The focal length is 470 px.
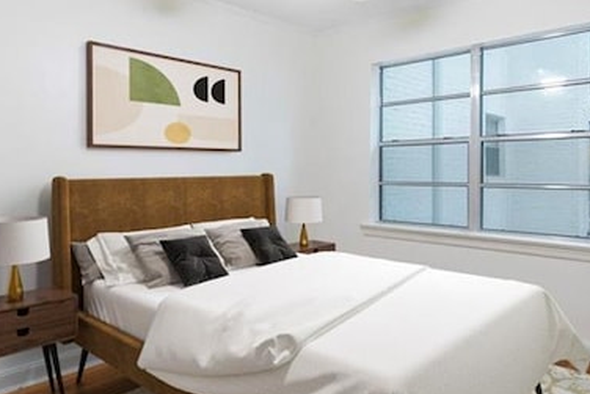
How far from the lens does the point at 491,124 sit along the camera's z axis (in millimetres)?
3946

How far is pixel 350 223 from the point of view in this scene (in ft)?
15.3

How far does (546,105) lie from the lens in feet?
12.0

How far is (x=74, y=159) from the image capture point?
3.10m

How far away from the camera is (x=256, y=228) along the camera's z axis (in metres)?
3.48

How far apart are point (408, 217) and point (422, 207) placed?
164mm

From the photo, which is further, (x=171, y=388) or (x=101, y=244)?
(x=101, y=244)

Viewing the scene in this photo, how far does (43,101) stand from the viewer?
2.92 m

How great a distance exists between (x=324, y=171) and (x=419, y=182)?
0.96 m

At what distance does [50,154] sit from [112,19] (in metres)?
1.06

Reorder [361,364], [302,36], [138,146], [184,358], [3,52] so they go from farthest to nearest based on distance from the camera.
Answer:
[302,36] > [138,146] > [3,52] > [184,358] > [361,364]

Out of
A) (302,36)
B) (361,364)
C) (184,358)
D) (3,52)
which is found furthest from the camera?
(302,36)

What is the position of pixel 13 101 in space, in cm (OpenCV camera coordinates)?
(-174, -59, 279)

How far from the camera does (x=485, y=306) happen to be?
2202mm

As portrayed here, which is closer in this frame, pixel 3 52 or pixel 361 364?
pixel 361 364

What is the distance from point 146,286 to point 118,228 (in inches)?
24.8

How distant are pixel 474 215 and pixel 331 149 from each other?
4.88 ft

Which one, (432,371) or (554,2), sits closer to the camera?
(432,371)

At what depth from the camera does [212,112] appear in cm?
390

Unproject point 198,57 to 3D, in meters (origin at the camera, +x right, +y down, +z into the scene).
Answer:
(-0.80, -1.16, 3.81)

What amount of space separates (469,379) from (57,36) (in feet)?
9.89

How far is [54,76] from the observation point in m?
2.96

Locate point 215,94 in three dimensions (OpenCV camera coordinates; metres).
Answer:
(-0.68, -0.87, 3.93)
